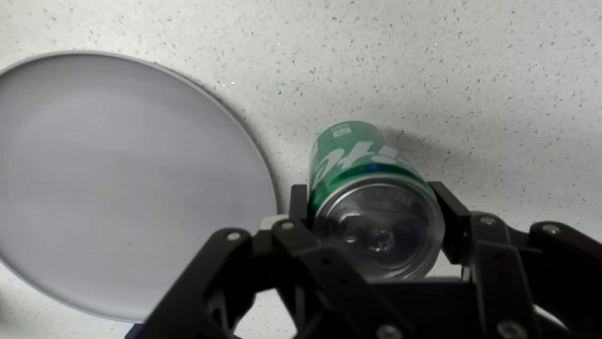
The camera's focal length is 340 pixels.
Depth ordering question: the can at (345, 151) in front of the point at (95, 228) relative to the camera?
yep

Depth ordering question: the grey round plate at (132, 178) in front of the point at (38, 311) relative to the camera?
yep

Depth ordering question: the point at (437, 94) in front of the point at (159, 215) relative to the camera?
yep

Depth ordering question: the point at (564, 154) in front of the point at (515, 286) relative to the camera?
nope

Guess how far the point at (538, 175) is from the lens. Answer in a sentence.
The camera sees the point at (538, 175) at a depth of 30.2 cm.

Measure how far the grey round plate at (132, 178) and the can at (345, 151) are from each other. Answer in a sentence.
As the crow flies, the grey round plate at (132, 178) to the can at (345, 151) is 21.4 cm.

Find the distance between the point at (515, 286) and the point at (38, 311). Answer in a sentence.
distance from the point at (515, 286) to the point at (38, 311) is roughly 45.4 cm

